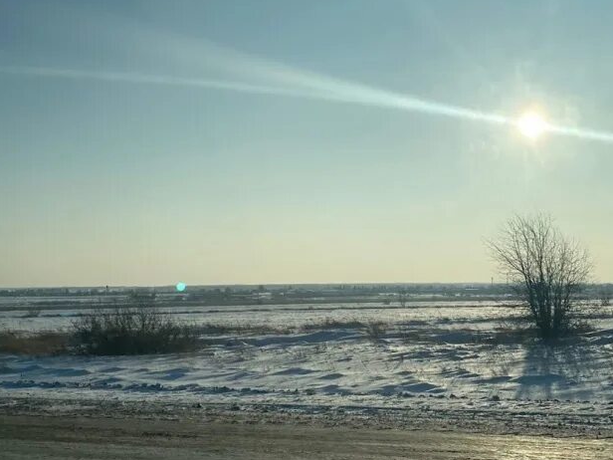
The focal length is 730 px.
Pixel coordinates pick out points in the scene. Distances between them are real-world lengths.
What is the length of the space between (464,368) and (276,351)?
9.88 m

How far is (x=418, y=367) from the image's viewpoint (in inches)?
875

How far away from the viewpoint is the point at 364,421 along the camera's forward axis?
1296 centimetres

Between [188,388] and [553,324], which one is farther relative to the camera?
[553,324]

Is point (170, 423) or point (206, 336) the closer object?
point (170, 423)

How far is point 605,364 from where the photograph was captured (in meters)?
21.4

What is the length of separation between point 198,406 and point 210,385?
4.12 meters

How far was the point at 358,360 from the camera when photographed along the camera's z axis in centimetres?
2482

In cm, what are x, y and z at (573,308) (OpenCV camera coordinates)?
(1242, 364, 3310)

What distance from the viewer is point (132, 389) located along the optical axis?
18970 millimetres

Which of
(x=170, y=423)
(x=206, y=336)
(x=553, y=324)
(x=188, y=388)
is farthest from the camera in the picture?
(x=206, y=336)

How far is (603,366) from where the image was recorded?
20.9 meters

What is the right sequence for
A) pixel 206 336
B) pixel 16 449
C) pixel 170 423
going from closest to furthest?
pixel 16 449 → pixel 170 423 → pixel 206 336

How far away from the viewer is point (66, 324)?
184 ft

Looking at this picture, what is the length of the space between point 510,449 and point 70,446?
21.2 ft

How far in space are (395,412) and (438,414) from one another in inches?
34.1

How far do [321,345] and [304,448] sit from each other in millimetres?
20712

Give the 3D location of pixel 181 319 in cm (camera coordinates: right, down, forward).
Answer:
(-1005, 721, 5919)

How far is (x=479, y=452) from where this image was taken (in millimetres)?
9920

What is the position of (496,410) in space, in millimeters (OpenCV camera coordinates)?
(3618, 3450, 13657)

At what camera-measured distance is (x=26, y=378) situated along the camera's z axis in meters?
22.6

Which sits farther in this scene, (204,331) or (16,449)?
(204,331)

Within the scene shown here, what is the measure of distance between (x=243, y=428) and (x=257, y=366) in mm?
11489
